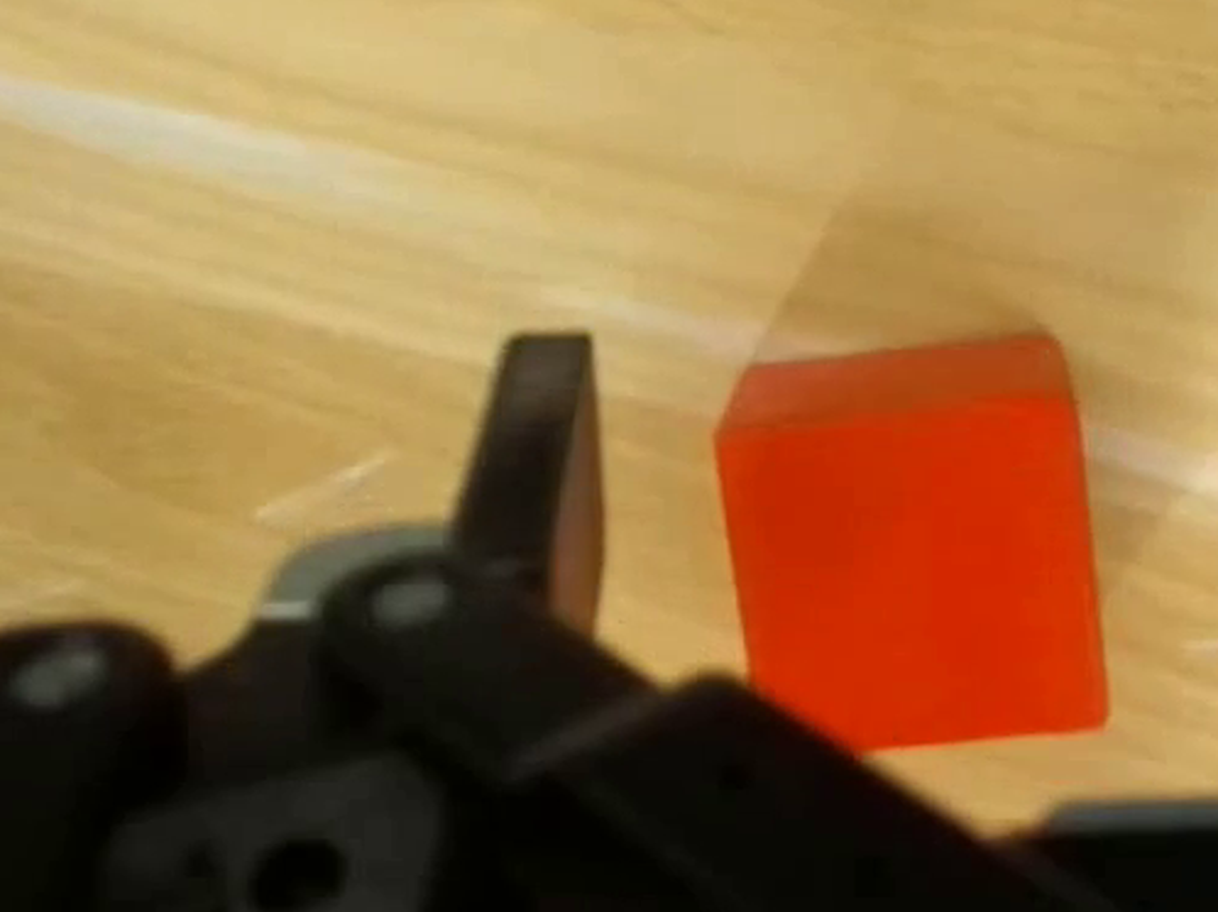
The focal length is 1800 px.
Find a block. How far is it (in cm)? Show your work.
Pixel: (913, 548)
Endpoints: (890, 345), (928, 747)
Apparent size = √((928 − 890)² + (747 − 345)²) = 404 px
Physical size ≈ 4.6 cm
Distance = focal length × physical size / apparent size = 1800 × 4.6 / 404 = 20.5 cm
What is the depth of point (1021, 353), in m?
0.208
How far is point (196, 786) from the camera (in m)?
0.099
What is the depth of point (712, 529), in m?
0.225
